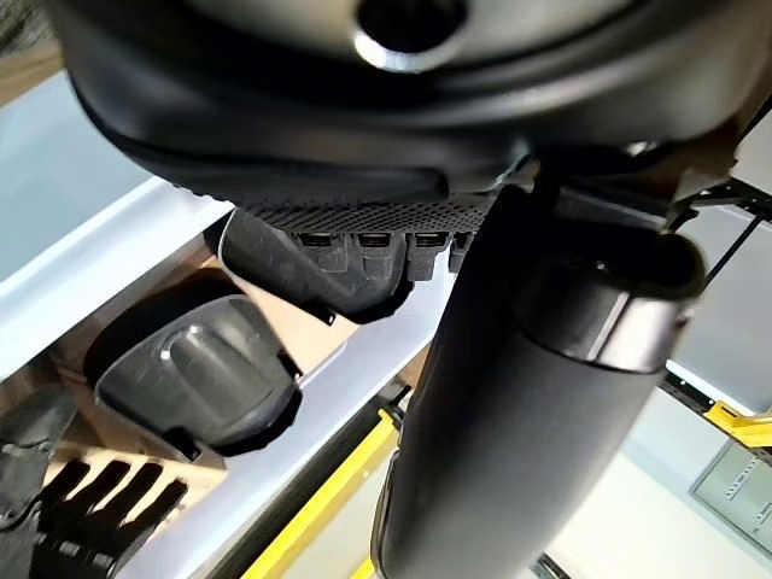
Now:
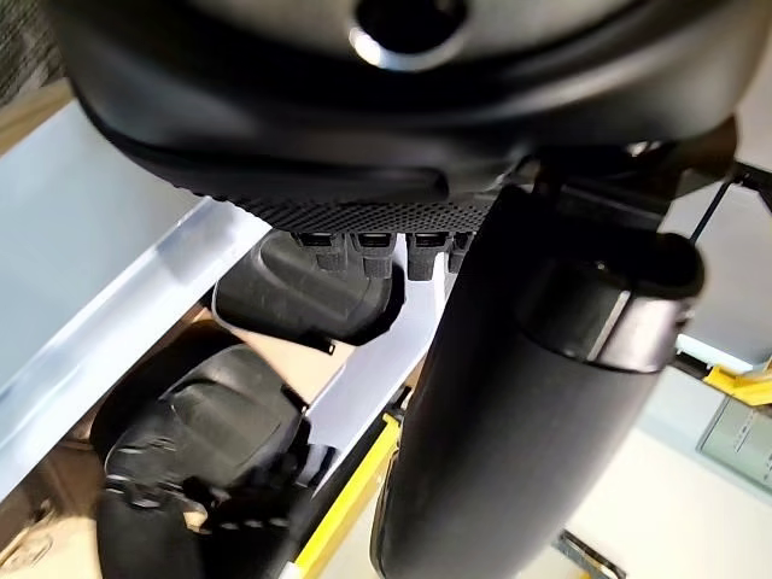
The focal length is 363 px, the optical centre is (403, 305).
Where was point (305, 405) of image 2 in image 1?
[299, 374]
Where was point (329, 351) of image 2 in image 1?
[329, 322]
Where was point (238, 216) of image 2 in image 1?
hidden
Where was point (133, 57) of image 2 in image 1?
on the gripper
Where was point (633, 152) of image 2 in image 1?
on the gripper
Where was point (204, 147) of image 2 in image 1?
on the gripper
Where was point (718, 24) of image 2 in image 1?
on the gripper
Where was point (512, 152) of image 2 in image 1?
on the gripper
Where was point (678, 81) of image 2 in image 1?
on the gripper
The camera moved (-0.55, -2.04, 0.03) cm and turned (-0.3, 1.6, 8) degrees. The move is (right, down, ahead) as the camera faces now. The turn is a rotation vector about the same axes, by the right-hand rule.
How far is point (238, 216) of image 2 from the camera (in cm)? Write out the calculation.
In image 1: hidden, so can't triangulate
Depth ≈ 20.1 cm
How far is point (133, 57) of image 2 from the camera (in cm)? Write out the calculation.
In image 1: it moves with the camera, so can't triangulate
Depth ≈ 4.4 cm
